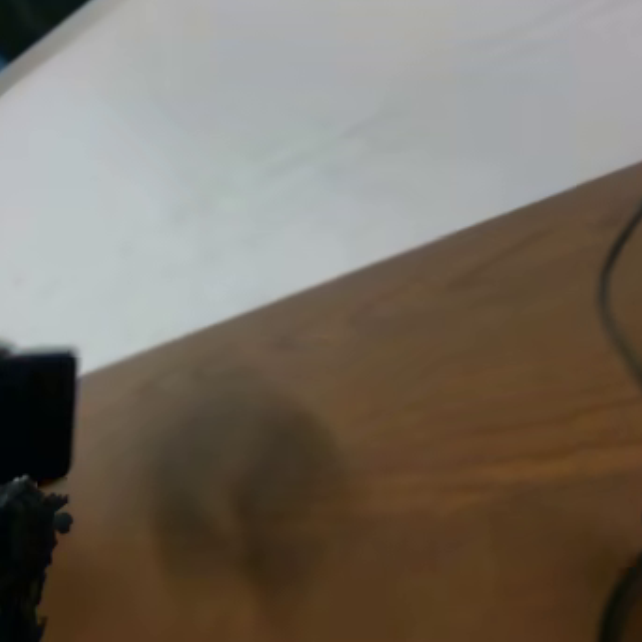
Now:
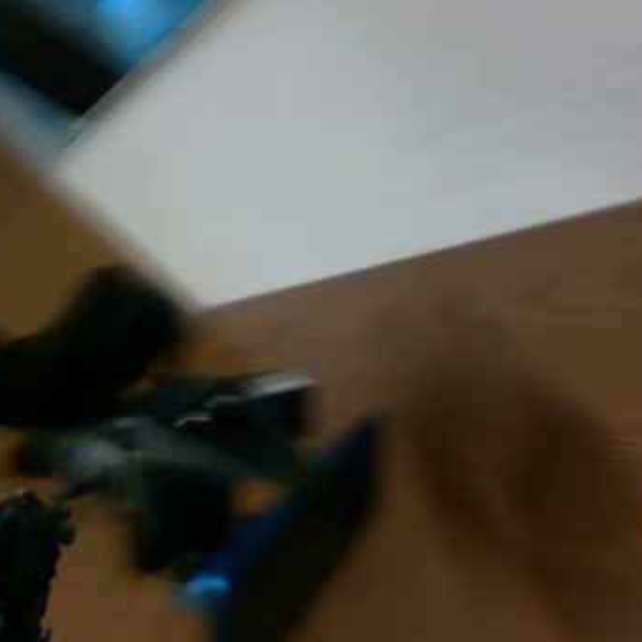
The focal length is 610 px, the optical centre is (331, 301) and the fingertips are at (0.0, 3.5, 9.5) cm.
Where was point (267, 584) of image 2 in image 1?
out of view
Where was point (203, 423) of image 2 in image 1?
out of view
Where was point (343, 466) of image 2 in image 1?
[35, 368]
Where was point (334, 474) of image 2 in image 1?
[22, 370]
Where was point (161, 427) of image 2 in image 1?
out of view
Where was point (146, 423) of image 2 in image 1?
out of view
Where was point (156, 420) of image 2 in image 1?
out of view
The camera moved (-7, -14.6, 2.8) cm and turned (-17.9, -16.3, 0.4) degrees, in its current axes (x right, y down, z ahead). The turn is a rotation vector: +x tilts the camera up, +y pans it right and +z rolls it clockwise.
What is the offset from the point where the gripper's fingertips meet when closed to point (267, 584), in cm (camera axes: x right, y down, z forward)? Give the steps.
Match in image 1: out of view, so can't triangulate
Depth ≈ 25.1 cm
Right of the camera = (x − centre x) × depth ÷ focal length = (267 − 331) × 25.1 ÷ 610 = -2.6 cm
Down from the camera = (y − centre y) × depth ÷ focal length = (584 − 301) × 25.1 ÷ 610 = 11.6 cm
From the fingertips = (right, down, depth) − fingertips = (-2.6, 11.6, 25.1) − (0.0, 3.5, 9.5) = (-2.6, 8.1, 15.6) cm
Between the fingers? no
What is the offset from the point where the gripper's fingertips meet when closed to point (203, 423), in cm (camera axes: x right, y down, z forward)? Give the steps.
Match in image 1: out of view, so can't triangulate
Depth ≈ 28.8 cm
Right of the camera = (x − centre x) × depth ÷ focal length = (203 − 331) × 28.8 ÷ 610 = -6.0 cm
Down from the camera = (y − centre y) × depth ÷ focal length = (423 − 301) × 28.8 ÷ 610 = 5.8 cm
From the fingertips = (right, down, depth) − fingertips = (-6.0, 5.8, 28.8) − (0.0, 3.5, 9.5) = (-6.0, 2.3, 19.3) cm
Between the fingers? no
